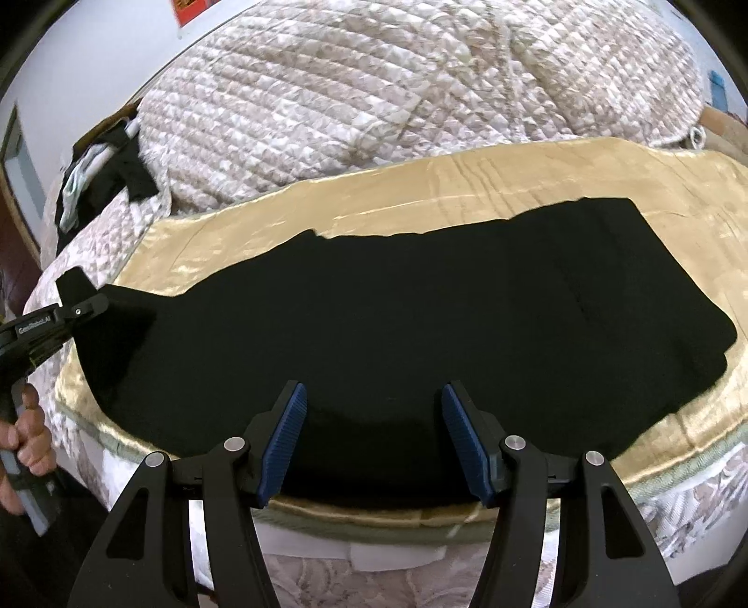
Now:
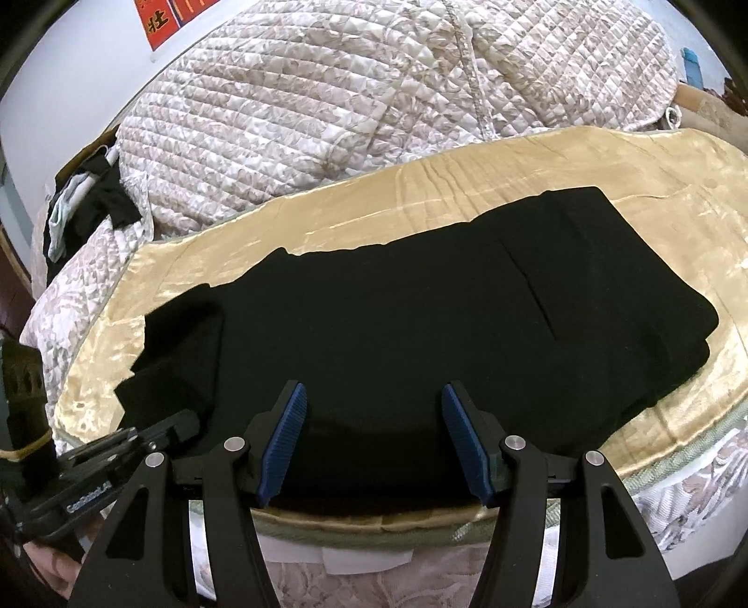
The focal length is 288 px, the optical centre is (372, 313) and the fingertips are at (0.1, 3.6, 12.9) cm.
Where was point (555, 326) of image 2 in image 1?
[595, 327]
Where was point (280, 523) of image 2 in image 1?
[307, 515]
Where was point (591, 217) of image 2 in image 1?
[625, 227]
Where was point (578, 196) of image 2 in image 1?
[613, 205]
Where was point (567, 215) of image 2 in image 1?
[604, 223]
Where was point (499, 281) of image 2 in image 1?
[542, 278]
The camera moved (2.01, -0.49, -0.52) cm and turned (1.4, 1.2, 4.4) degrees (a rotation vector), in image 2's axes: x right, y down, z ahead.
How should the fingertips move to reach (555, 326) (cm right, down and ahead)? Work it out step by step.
In image 1: (595, 327)
Lens distortion: too large to triangulate
Depth by eye ≈ 11.8 cm
Right of the camera ≈ 8.8 cm
Down from the camera ≈ 0.6 cm
From the fingertips = (right, down, depth) − fingertips = (8.8, 0.6, 11.8) − (0.1, 3.6, 12.9) = (8.7, -3.0, -1.1) cm
Would the fingertips close on that exact spot? no
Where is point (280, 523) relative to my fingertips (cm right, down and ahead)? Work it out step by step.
In image 1: (307, 515)
Lens distortion: too large to triangulate
Depth by eye ≈ 10.9 cm
Right of the camera ≈ -4.5 cm
Down from the camera ≈ 10.3 cm
From the fingertips = (right, down, depth) − fingertips = (-4.5, 10.3, 10.9) − (0.1, 3.6, 12.9) = (-4.6, 6.7, -2.0) cm
Would the fingertips close on that exact spot? no
